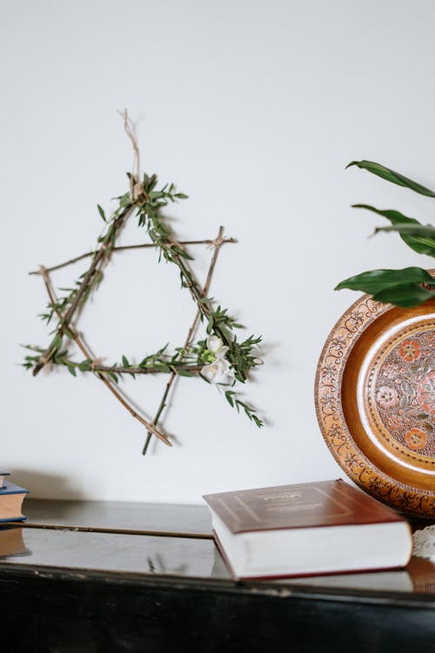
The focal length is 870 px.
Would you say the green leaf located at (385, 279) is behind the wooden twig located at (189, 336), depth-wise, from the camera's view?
No
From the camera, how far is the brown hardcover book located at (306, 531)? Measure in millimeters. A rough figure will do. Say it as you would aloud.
Eight hundred sixty-seven millimetres
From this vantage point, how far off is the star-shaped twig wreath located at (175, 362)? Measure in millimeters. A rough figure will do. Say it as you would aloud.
One thousand two hundred eleven millimetres
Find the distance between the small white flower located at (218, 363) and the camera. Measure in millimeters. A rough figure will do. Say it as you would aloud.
One thousand one hundred sixty-nine millimetres
